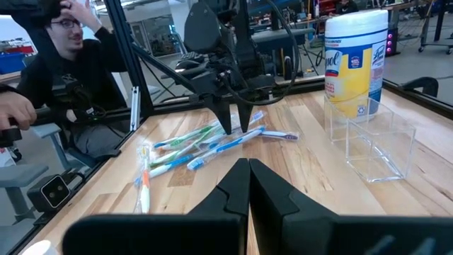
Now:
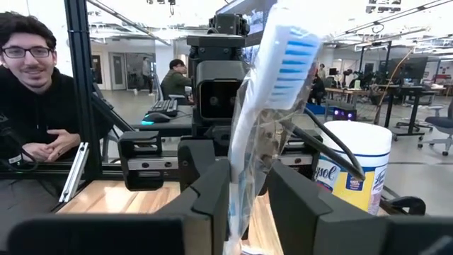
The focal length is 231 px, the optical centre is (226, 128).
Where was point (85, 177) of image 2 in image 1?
[143, 115]
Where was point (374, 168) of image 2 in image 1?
[371, 45]
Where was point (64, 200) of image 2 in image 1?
[133, 129]
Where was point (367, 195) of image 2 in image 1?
[367, 70]
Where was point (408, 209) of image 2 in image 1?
[421, 89]
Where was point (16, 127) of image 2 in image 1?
[83, 86]
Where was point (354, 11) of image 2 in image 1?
out of view
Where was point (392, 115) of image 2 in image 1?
[444, 26]
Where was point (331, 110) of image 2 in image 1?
hidden
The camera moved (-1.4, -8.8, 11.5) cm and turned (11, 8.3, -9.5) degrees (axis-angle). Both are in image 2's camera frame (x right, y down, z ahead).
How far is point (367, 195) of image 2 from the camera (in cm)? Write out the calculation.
Same point in image 1: (367, 70)
Lens distortion: small
With the camera's turn undone = (367, 70) rotated by (-11, -8.3, 9.5) degrees = (326, 137)
Parallax in y = 137 − 195 = -58 px
Pixels from centre = 137 − 128 = 9 px
Depth = (focal length × move down − pixels from centre × move ahead) ÷ parallax = (231 × (-8.8) − 9 × 11.5) ÷ (-58) = (-2032.8 − 103.5) ÷ (-58) = -2136.3 ÷ (-58) = 36.8 cm
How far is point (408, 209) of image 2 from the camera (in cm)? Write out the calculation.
Same point in image 1: (421, 89)
Lens distortion: small
With the camera's turn undone = (421, 89) rotated by (-11, -8.3, 9.5) degrees = (369, 162)
Parallax in y = 162 − 209 = -47 px
Pixels from centre = 162 − 128 = 34 px
Depth = (focal length × move down − pixels from centre × move ahead) ÷ parallax = (231 × (-8.8) − 34 × 11.5) ÷ (-47) = (-2032.8 − 391) ÷ (-47) = -2423.8 ÷ (-47) = 51.6 cm
